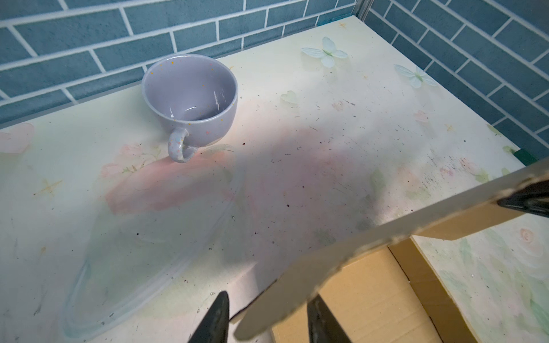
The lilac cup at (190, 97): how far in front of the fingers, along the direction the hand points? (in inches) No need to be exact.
11 in
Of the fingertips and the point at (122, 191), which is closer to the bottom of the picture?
The fingertips
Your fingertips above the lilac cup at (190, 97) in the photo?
No
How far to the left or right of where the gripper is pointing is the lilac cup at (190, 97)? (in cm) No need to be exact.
Left: 12 cm
